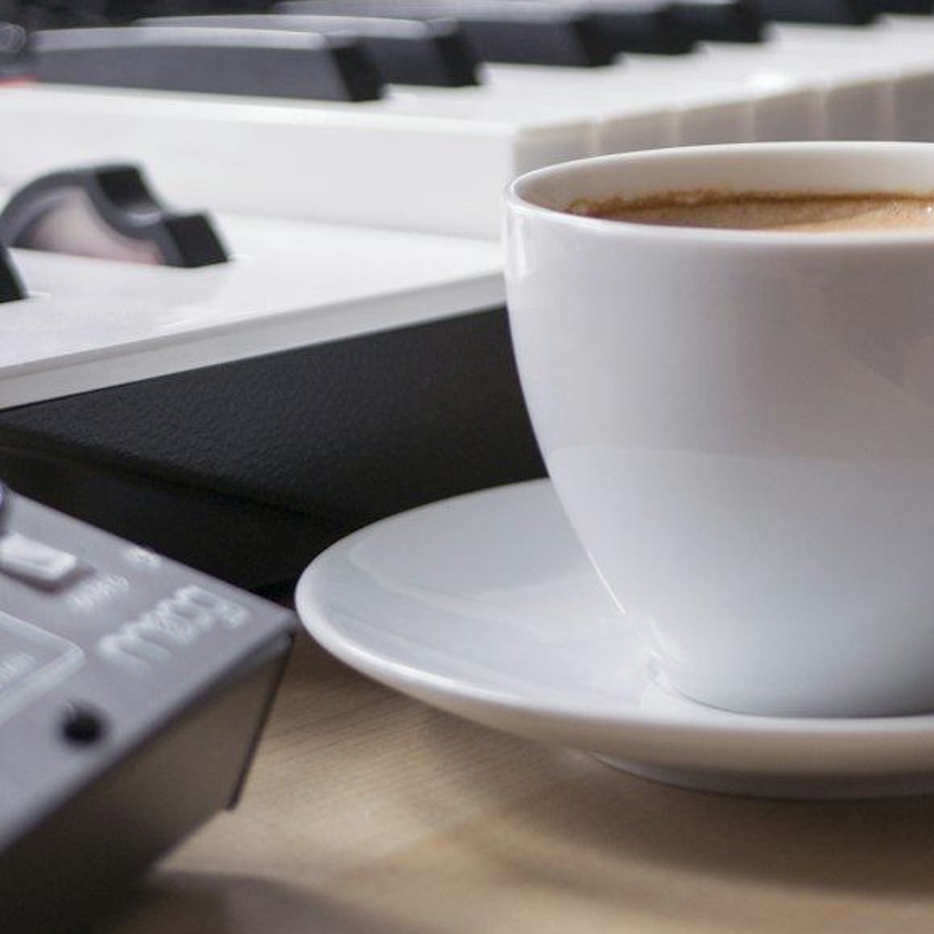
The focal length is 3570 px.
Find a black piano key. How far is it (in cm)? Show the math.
Pixel: (206, 63)
Opposite edges: (26, 55), (379, 73)
Size in pixels = √((379 - 26)² + (73 - 55)²) = 353 px
Actual size ≈ 6.7 cm
Distance = focal length × actual size / size in pixels = 3570 × 6.7 / 353 = 67.8 cm
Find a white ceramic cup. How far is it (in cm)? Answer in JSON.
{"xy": [855, 414], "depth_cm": 49.2}
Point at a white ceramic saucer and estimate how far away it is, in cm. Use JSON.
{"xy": [606, 694], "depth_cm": 51.0}
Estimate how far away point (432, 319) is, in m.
0.574
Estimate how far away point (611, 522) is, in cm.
51.0
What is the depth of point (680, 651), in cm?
51.2
